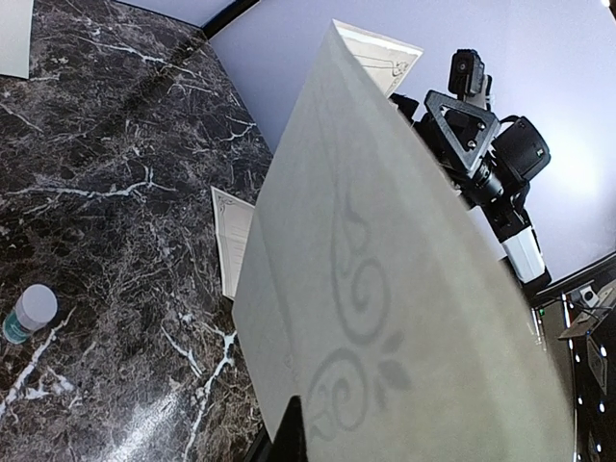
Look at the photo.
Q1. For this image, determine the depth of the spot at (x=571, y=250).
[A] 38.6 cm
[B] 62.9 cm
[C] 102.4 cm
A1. [B]

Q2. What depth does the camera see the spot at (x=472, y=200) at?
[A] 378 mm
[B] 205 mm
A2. [A]

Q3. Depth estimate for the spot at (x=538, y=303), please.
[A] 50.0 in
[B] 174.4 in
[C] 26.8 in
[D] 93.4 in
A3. [C]

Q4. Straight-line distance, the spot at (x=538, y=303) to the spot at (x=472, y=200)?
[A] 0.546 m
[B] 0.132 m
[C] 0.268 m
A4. [A]

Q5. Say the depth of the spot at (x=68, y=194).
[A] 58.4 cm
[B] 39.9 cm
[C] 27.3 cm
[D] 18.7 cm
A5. [C]

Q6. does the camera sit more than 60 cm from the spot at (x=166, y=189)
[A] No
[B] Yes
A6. [A]

